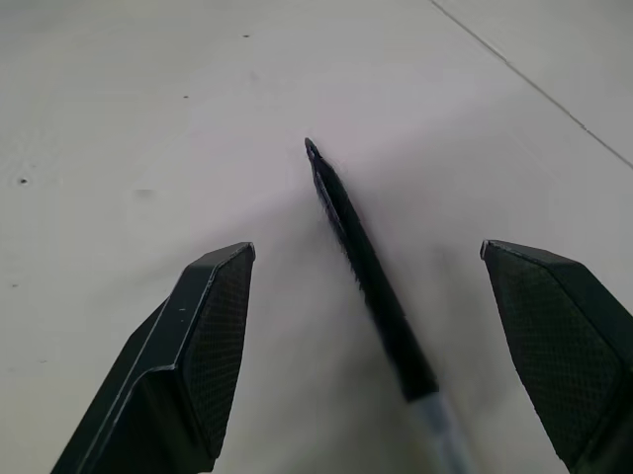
Input: which of the marker at pixel x=366, y=267 and the surface at x=597, y=355 does the camera see from farther away
A: the surface at x=597, y=355
B: the marker at pixel x=366, y=267
Output: B
Input: which of the surface at x=397, y=261 and the surface at x=439, y=392 does the camera see from farther away
A: the surface at x=439, y=392
B: the surface at x=397, y=261
Output: B
Input: which of the surface at x=361, y=206 and the surface at x=309, y=350 does the camera see from farther away
A: the surface at x=309, y=350
B: the surface at x=361, y=206
Output: B
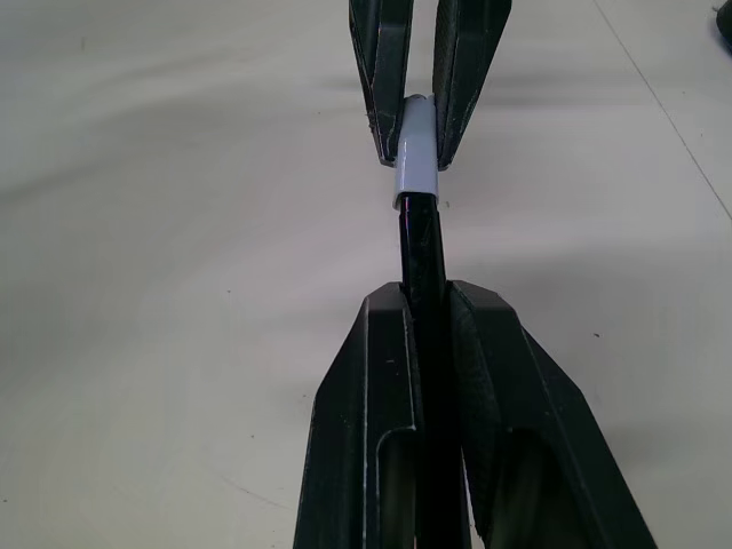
Input: which of the surface at x=638, y=82 and the marker at pixel x=422, y=259 does the camera see from farther away
A: the surface at x=638, y=82
B: the marker at pixel x=422, y=259
Output: A
Input: which of the surface at x=460, y=37 and the surface at x=462, y=309 does the camera see from farther away
A: the surface at x=460, y=37
B: the surface at x=462, y=309
Output: A
Input: which of the surface at x=101, y=121 and the surface at x=484, y=294 does the camera see from farther away
A: the surface at x=484, y=294
B: the surface at x=101, y=121
Output: B
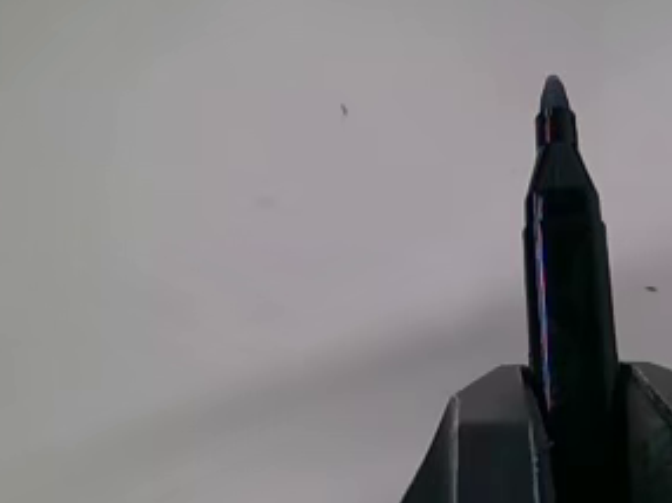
Input: which of the surface at x=506, y=471 and the surface at x=271, y=391 does the camera see from farther away
A: the surface at x=271, y=391
B: the surface at x=506, y=471
Output: A
Input: which of the marker at pixel x=560, y=245 and the surface at x=250, y=403 does the camera see from farther away
A: the marker at pixel x=560, y=245
B: the surface at x=250, y=403
Output: B
